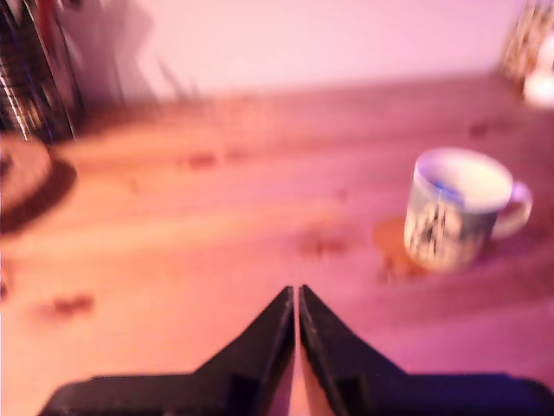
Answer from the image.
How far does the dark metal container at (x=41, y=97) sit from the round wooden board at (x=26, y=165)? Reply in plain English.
A string stretched from the round wooden board at (x=26, y=165) to the dark metal container at (x=41, y=97) would measure 0.100 meters.

